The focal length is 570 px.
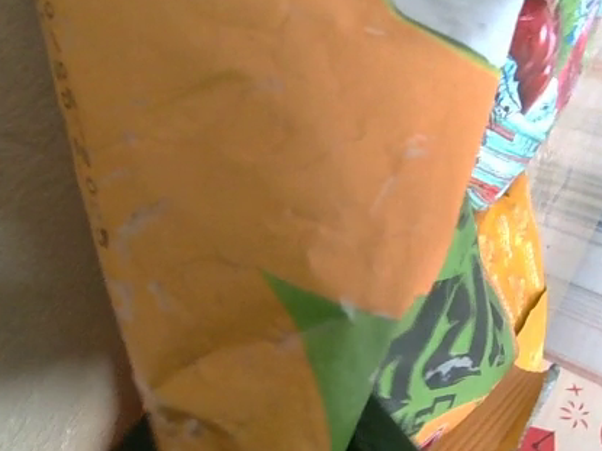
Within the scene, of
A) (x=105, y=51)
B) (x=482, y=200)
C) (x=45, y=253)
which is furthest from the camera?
(x=482, y=200)

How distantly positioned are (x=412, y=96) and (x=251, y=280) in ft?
0.092

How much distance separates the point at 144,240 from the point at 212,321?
0.012 metres

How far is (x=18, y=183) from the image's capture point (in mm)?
81

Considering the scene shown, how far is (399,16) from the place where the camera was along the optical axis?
0.215 ft

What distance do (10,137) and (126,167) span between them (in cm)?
2.7

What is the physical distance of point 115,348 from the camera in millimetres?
111

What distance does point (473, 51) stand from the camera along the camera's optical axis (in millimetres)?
72

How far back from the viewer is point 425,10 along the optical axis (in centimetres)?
6.8

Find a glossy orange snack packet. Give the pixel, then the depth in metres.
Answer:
[263, 152], 0.060 metres

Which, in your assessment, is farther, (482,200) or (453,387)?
(482,200)

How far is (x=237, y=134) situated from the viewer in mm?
59

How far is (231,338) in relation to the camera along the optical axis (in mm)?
64

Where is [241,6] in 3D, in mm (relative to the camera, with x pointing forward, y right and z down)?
(56, -6, -22)

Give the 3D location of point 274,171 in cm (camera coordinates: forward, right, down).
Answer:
(6.0, -0.3, -0.6)

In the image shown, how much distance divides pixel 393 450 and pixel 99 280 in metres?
0.060

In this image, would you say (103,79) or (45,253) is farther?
(45,253)

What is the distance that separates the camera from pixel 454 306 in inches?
4.68
